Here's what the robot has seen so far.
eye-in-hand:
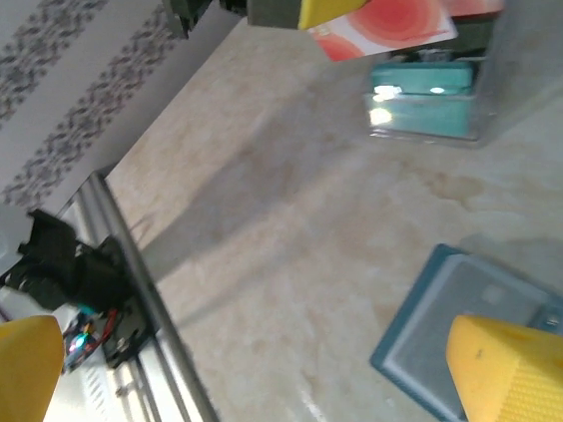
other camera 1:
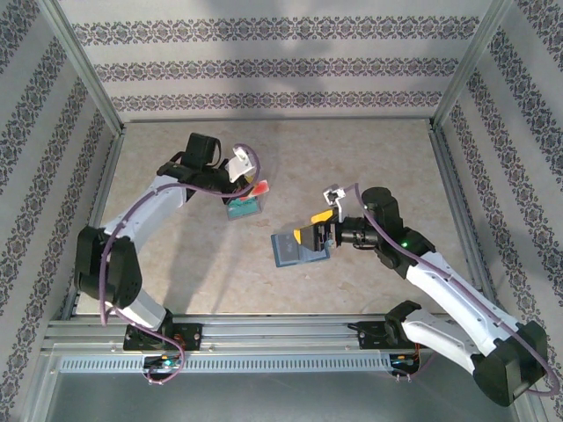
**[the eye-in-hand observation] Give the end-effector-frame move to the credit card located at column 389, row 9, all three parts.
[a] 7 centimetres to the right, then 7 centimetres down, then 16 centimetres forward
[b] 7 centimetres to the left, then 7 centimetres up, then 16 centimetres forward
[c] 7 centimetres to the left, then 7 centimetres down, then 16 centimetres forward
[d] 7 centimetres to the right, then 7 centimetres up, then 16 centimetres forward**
[d]

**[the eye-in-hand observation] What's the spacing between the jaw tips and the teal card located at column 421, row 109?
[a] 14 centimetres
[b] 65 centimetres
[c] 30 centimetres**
[c]

